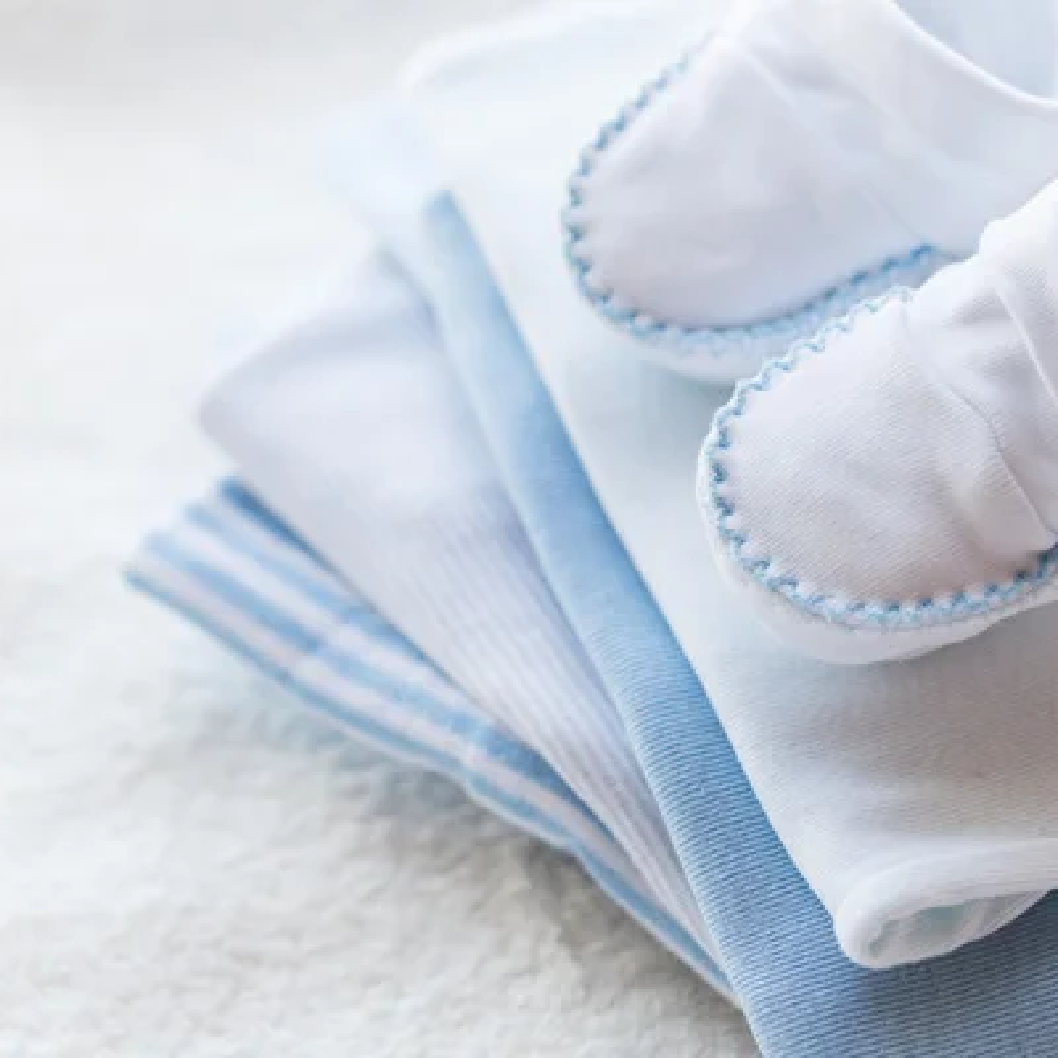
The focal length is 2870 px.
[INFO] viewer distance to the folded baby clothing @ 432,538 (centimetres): 51.3
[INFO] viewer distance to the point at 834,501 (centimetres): 44.0
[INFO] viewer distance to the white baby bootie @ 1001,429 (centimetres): 43.3
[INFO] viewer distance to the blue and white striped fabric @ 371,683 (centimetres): 50.3
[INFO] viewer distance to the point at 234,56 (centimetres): 64.9
